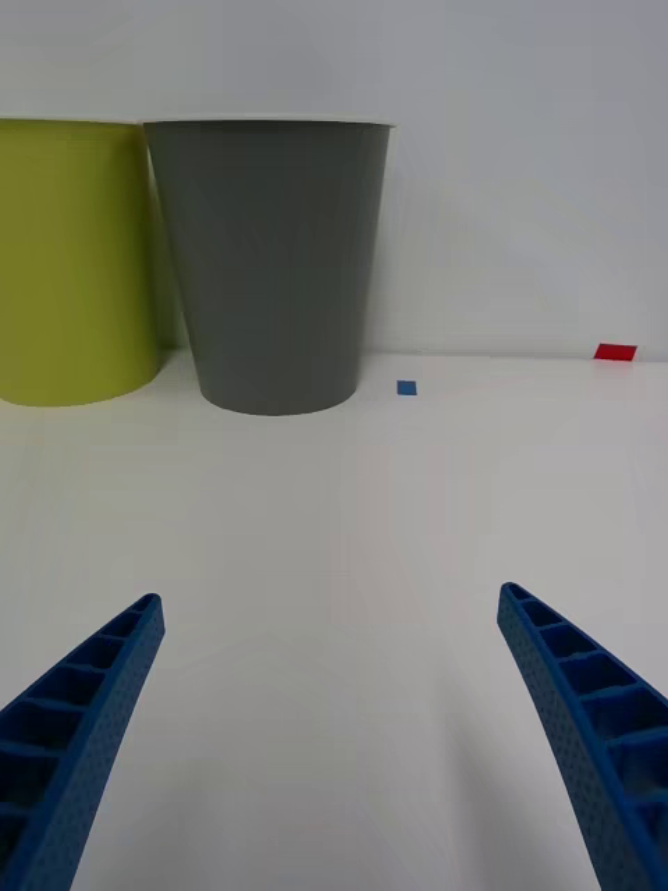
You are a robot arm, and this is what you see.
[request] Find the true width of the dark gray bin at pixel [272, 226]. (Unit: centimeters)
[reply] 16.3 cm
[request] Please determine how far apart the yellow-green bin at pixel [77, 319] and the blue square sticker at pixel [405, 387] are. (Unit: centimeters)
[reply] 30.7 cm
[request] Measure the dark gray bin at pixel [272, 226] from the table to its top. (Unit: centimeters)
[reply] 22.2 cm
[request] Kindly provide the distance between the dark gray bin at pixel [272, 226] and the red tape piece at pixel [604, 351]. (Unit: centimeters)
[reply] 43.4 cm
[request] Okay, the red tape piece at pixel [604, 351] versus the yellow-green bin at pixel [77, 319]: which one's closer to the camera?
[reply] the yellow-green bin
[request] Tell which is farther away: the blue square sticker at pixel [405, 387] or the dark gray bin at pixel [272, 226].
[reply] the blue square sticker
